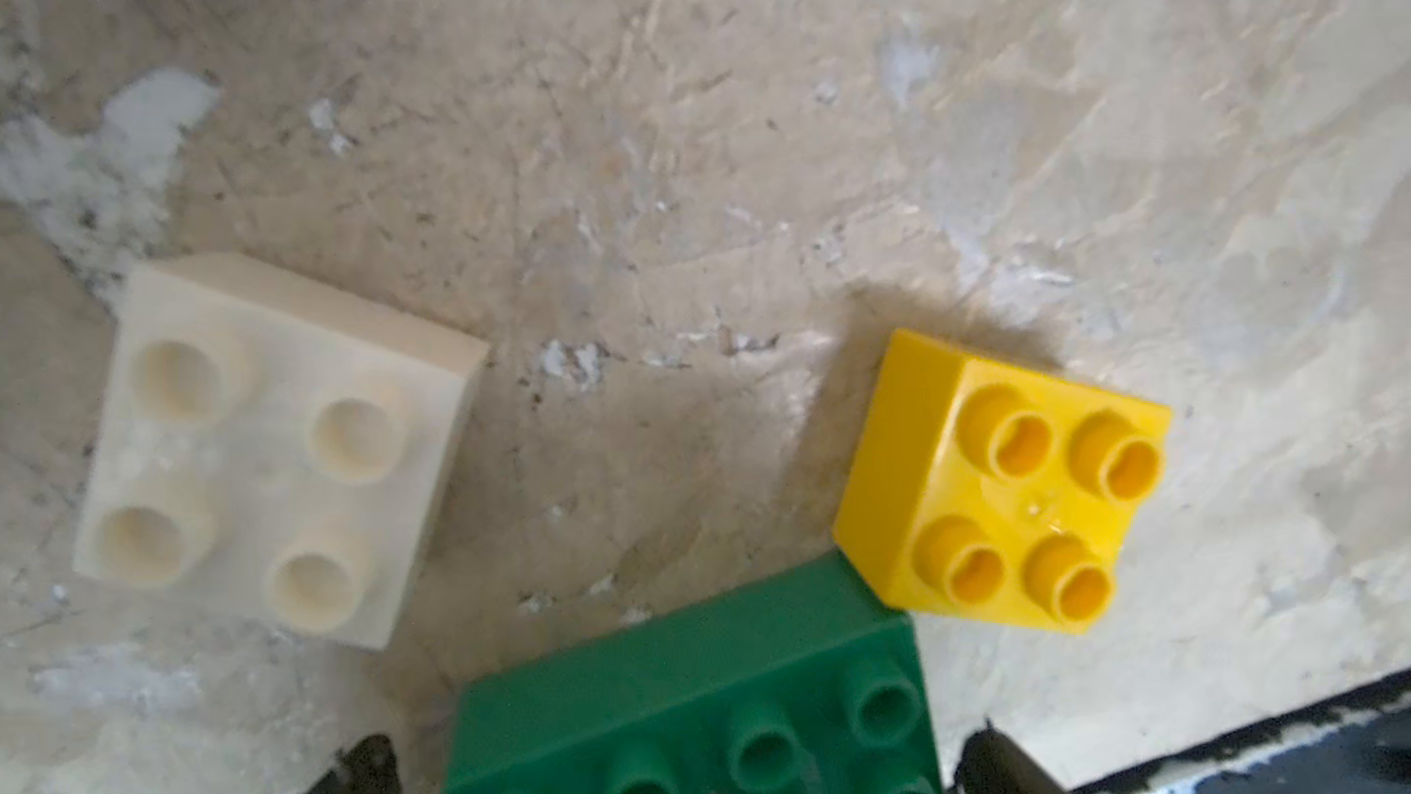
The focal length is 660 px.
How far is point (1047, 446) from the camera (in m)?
0.081
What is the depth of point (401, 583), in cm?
7.4
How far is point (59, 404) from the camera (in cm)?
8.2
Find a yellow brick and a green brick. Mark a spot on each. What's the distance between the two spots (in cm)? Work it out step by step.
Yellow brick: pixel (1003, 474), depth ≈ 8.0 cm
Green brick: pixel (670, 765), depth ≈ 8.5 cm
Difference in the image plane ≈ 5.4 cm
Depth difference = 8.5 - 8.0 = 0.5 cm
Total distance = √(difference in the image plane² + depth difference²) = √(5.4² + 0.5²) = 5.4 cm
